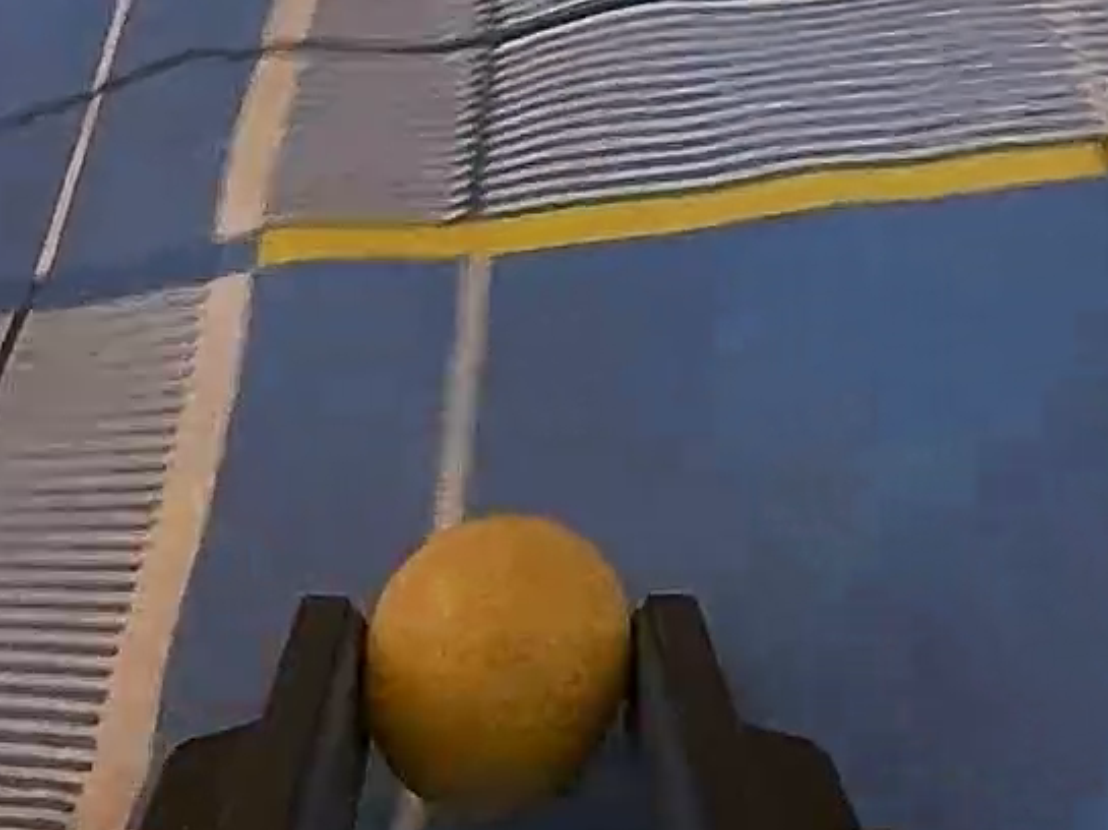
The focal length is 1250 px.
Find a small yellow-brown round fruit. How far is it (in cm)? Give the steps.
Location: (503, 654)
Endpoints: (366, 666), (627, 666)
Span in the image = 627 - 366 = 261 px
Real span ~ 2.4 cm
Distance = focal length * real span / span in the image = 1250 * 2.4 / 261 = 11.5 cm
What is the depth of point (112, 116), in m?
0.225
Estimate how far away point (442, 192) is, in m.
0.190
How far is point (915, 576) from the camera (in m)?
0.128
